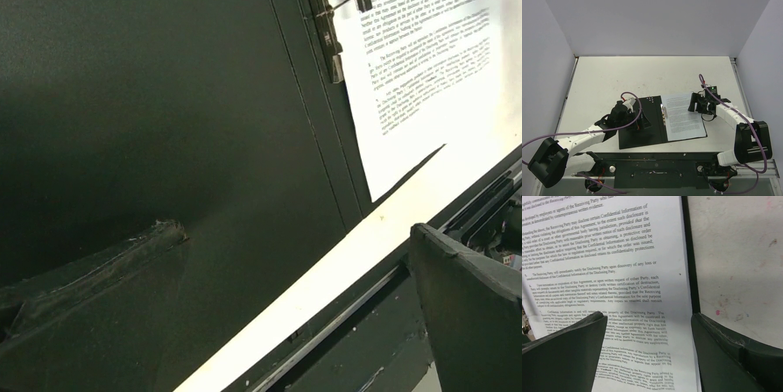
Prompt: gap between jaw tips and the black cover at (159, 103) in mm? Reply in plain English.
Response: The fingertips are 88 mm from the black cover at (159, 103).

